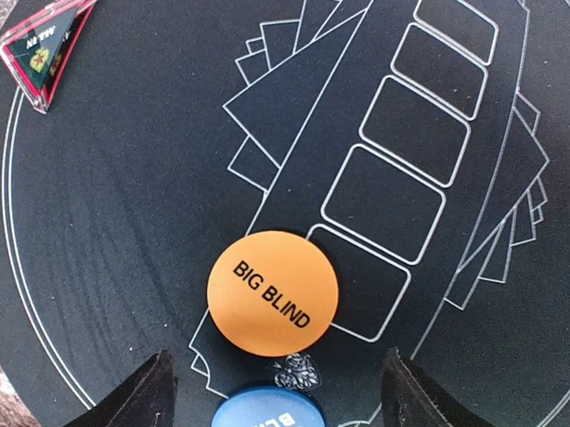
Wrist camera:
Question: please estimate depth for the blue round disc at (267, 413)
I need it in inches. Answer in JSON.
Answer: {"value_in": 4.5}

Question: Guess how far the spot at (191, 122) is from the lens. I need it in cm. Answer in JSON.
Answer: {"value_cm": 11.9}

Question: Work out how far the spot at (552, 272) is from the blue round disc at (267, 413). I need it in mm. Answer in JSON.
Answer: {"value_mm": 156}

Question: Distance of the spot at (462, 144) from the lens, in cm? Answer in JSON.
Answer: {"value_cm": 12.3}

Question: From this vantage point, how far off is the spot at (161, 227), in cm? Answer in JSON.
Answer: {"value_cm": 11.8}

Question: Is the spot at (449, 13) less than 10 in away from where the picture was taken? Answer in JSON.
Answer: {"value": true}

